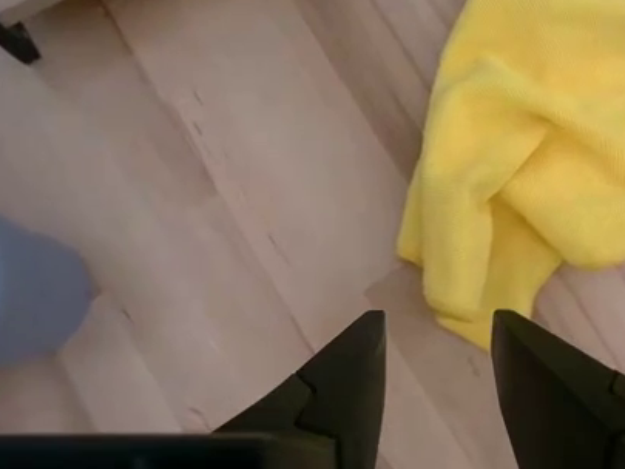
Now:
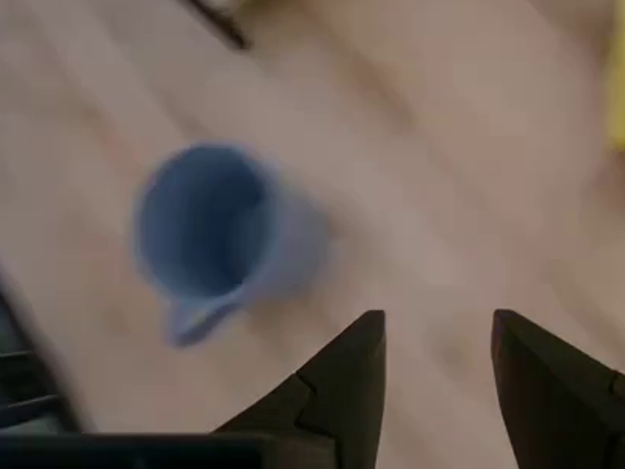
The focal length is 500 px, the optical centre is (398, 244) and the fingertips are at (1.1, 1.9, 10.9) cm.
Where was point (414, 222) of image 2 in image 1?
[192, 296]
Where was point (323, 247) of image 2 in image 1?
[81, 304]
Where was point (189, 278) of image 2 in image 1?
out of view
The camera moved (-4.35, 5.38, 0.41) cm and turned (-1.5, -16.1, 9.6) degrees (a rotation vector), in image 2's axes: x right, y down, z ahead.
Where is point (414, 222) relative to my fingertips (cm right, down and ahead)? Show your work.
Same point in image 1: (192, 296)
Lens distortion: small
Corrected for the turn = (192, 296) rotated by (1.5, 16.1, -9.6) degrees = (352, 300)
Parallax in y = 300 − 222 = 78 px
Pixels from centre = 300 − 244 = 56 px
Depth = (focal length × move down − pixels from centre × move ahead) / parallax = (500 × 5.38 − 56 × 0.41) / 78 = (2690 − 22.96) / 78 = 2667.04 / 78 = 34.2 cm
Right of the camera = (x − centre x) × depth / focal length = (414 − 398) × 34.2 / 500 = 1.1 cm
Down from the camera = (y − centre y) × depth / focal length = (222 − 244) × 34.2 / 500 = -1.5 cm
Offset = (right, down, depth) − fingertips = (1.1, -1.5, 34.2) − (1.1, 1.9, 10.9) = (0.0, -3.4, 23.3) cm
If I closed now, would that point be between the fingertips? no
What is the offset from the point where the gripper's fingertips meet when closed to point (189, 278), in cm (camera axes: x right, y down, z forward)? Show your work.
Same point in image 1: out of view, so can't triangulate
Depth by eye ≈ 28.4 cm
Right of the camera = (x − centre x) × depth / focal length = (189 − 398) × 28.4 / 500 = -11.9 cm
Down from the camera = (y − centre y) × depth / focal length = (278 − 244) × 28.4 / 500 = 1.9 cm
Offset = (right, down, depth) − fingertips = (-11.9, 1.9, 28.4) − (1.1, 1.9, 10.9) = (-13.0, 0.0, 17.5) cm
If I closed now, would that point be between the fingertips? no
